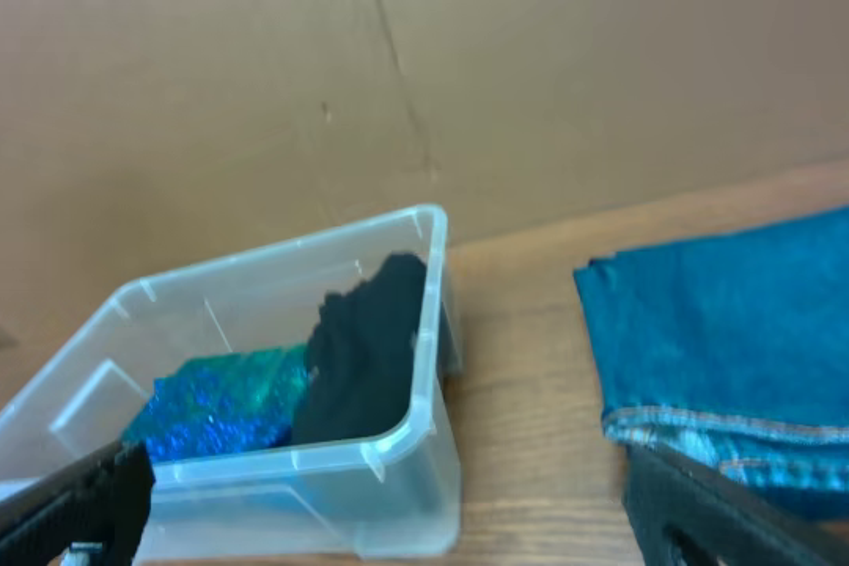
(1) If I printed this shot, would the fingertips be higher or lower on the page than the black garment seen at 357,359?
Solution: lower
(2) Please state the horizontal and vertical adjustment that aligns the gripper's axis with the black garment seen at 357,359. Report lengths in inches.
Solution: left 1.0 inches; down 6.1 inches
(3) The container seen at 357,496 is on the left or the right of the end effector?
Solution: left
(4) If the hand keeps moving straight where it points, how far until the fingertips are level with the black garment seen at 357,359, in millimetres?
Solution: 274 millimetres
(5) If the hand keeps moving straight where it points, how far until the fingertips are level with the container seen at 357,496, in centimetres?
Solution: 14.9 centimetres
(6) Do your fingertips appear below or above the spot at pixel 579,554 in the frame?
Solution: above
